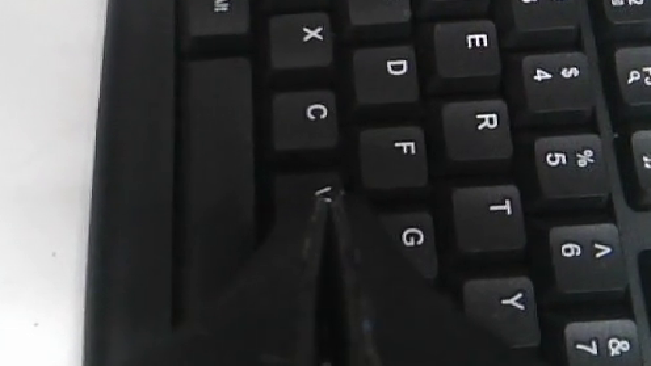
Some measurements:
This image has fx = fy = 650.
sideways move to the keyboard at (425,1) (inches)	right: 1.0
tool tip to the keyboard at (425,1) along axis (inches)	2.0
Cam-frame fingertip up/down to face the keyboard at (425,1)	up
